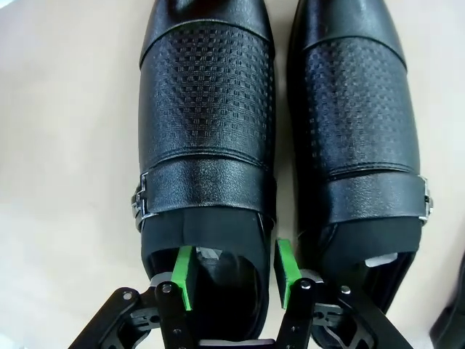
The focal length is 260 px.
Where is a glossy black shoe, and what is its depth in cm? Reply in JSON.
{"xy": [205, 198], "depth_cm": 11.3}
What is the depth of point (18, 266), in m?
0.27
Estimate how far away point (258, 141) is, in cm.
12.7
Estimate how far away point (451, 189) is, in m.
0.19
